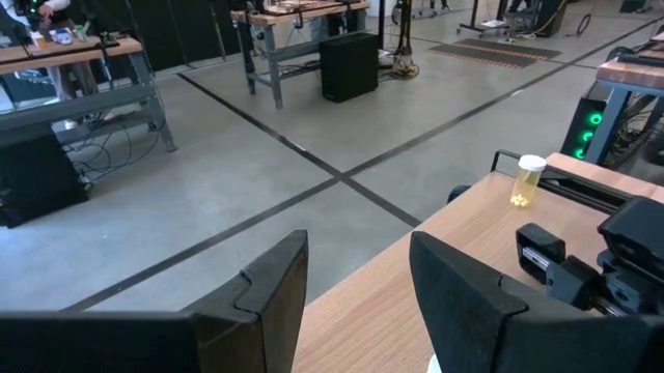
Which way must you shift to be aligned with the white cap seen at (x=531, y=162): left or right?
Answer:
right
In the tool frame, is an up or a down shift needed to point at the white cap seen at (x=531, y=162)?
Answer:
down
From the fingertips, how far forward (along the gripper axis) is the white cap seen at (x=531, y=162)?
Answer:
around 27.4 centimetres
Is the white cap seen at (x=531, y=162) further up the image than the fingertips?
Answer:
yes
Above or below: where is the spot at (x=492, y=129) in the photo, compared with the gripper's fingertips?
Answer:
above
